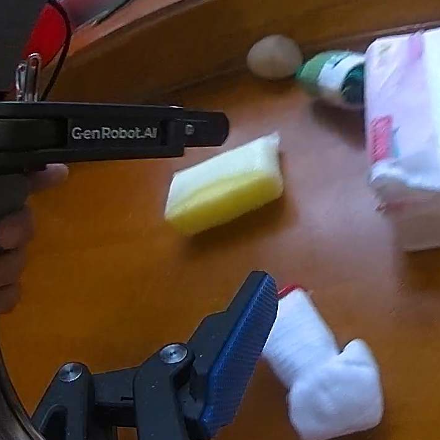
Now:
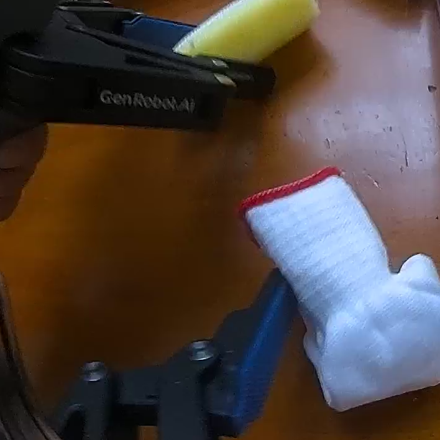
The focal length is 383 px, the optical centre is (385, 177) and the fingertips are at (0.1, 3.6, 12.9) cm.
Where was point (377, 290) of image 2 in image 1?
[322, 366]
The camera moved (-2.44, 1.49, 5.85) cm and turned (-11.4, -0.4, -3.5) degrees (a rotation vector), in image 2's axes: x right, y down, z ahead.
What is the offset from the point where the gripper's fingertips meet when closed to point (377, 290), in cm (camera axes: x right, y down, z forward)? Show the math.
In image 1: (322, 366)
Lens distortion: too large to triangulate
Estimated depth: about 10.0 cm
Right of the camera = (x - centre x) * depth / focal length = (377 - 385) * 10.0 / 383 = -0.2 cm
Down from the camera = (y - centre y) * depth / focal length = (290 - 177) * 10.0 / 383 = 3.0 cm
Offset = (right, down, depth) - fingertips = (-0.2, 3.0, 10.0) - (0.1, 3.6, 12.9) = (-0.3, -0.6, -2.9) cm
Between the fingers? maybe
